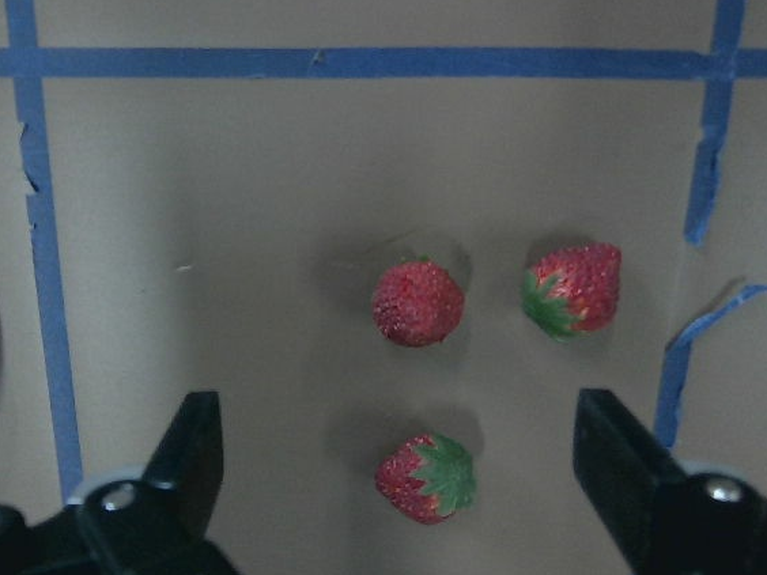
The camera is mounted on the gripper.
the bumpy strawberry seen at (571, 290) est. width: 3.1 cm
